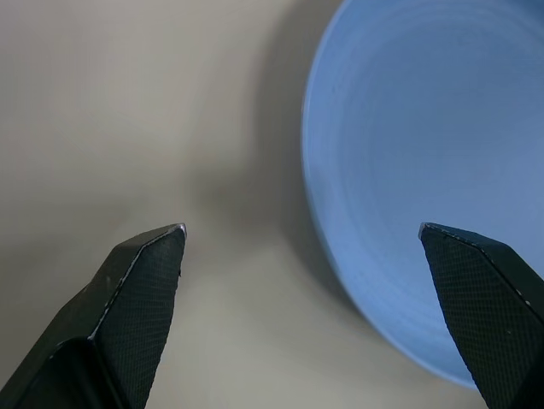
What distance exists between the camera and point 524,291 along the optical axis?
6.3cm

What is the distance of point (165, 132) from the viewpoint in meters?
0.127

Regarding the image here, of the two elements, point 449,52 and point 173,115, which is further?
point 449,52

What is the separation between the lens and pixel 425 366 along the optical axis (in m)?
0.131

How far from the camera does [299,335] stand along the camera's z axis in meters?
0.130

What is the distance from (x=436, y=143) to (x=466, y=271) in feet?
0.312

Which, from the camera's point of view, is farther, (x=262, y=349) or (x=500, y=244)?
(x=262, y=349)

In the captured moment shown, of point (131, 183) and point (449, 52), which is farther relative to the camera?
point (449, 52)

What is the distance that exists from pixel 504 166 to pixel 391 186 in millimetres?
65

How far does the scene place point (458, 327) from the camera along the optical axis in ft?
0.270

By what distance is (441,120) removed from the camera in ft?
0.521

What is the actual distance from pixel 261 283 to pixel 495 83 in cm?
15.6

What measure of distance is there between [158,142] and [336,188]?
0.073 meters

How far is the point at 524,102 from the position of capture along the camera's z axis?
0.567 feet

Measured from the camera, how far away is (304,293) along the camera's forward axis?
0.133 m

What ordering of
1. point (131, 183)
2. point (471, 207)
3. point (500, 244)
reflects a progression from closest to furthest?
1. point (500, 244)
2. point (131, 183)
3. point (471, 207)

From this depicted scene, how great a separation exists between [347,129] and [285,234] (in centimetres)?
5.3

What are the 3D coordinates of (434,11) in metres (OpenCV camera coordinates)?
(0.079, -0.094, 0.162)

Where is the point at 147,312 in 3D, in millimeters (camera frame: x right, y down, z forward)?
(-28, 24, 74)

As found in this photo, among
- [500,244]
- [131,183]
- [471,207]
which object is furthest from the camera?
[471,207]

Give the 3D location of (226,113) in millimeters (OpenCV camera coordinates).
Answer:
(-18, -36, 134)

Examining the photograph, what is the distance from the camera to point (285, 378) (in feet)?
0.414

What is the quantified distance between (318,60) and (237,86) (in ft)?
0.112
